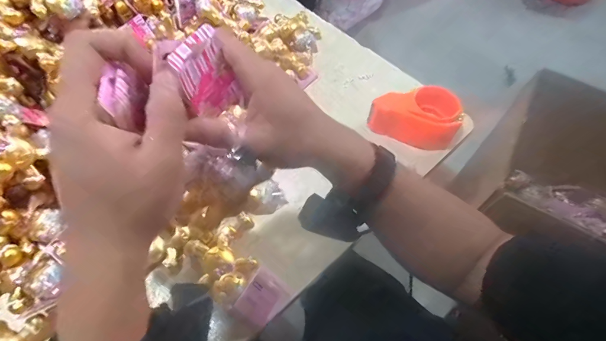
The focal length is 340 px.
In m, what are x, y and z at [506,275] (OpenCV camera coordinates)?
(0.233, 0.121, 0.392)

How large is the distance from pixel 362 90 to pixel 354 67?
5.7 centimetres

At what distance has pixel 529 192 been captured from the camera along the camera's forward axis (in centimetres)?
67.1

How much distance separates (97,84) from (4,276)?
0.409 metres

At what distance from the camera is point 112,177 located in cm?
19.1

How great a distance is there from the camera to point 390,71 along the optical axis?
680 mm

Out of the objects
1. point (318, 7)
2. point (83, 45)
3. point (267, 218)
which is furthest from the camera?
point (318, 7)

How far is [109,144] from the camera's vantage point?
18.9 centimetres

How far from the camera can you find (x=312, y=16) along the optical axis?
773 mm

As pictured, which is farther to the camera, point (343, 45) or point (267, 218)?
point (343, 45)

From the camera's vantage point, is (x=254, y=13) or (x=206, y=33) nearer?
(x=206, y=33)

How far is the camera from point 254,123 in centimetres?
25.9

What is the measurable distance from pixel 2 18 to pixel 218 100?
0.473 metres

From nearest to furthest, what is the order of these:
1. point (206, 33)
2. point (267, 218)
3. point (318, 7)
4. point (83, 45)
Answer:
point (83, 45), point (206, 33), point (267, 218), point (318, 7)

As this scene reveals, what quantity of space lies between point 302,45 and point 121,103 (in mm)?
567

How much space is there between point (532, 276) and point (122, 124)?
427 millimetres

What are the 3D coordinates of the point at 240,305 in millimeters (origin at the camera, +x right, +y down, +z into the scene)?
(-76, 165, 416)

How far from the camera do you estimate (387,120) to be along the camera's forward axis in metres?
0.583

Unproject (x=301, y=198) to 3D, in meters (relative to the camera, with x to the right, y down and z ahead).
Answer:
(-0.002, 0.043, 0.534)

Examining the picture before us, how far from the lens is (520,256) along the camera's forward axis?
380 millimetres

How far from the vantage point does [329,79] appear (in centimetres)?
68.6

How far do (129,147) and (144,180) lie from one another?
20mm

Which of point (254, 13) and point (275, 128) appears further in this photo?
point (254, 13)
